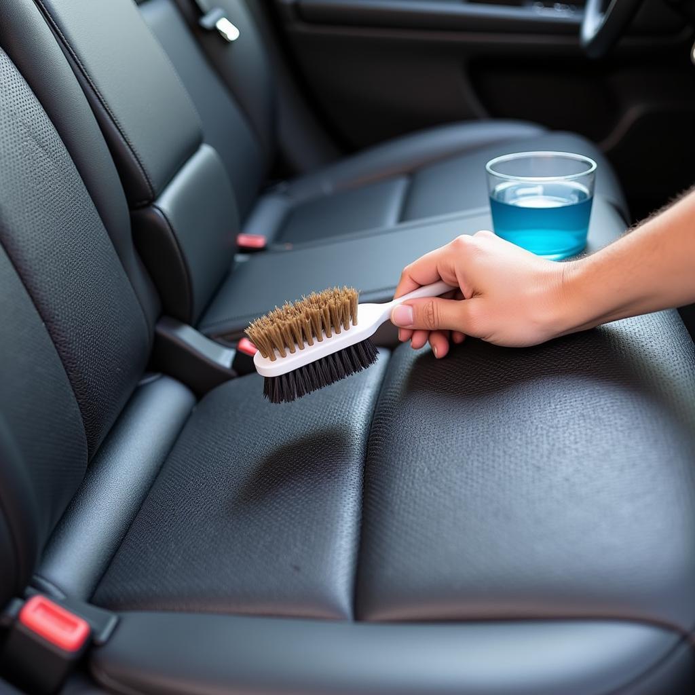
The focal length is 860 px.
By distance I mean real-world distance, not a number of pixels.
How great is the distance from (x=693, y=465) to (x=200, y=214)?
0.74 meters

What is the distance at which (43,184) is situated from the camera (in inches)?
32.6

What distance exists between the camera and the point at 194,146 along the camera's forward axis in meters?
1.25

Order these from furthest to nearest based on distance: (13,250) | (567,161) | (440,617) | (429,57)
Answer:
(429,57) → (567,161) → (13,250) → (440,617)

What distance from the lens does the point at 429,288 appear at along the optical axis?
2.98 feet

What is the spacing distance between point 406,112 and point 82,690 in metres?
1.61

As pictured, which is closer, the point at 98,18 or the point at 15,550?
the point at 15,550

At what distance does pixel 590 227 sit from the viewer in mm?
1140

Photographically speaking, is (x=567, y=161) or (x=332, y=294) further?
(x=567, y=161)

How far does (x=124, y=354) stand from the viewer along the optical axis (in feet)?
3.05

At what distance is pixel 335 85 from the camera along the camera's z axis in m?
2.01

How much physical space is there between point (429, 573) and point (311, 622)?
10 cm

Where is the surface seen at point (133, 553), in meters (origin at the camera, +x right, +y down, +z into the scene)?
(-0.20, 0.19, 0.79)

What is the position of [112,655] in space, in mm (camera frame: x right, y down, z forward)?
(-183, 241, 673)

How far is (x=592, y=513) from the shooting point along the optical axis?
649 millimetres

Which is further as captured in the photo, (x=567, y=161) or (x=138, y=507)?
(x=567, y=161)

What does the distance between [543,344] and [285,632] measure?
1.25 ft

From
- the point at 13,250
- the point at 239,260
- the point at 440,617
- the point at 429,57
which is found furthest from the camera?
the point at 429,57

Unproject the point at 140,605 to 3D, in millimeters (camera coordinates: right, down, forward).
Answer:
(-174, 217, 727)

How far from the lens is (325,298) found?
0.87 metres

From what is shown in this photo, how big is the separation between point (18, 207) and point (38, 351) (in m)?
0.14

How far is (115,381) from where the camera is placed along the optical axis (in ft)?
2.95

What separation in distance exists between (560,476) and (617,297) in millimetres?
204
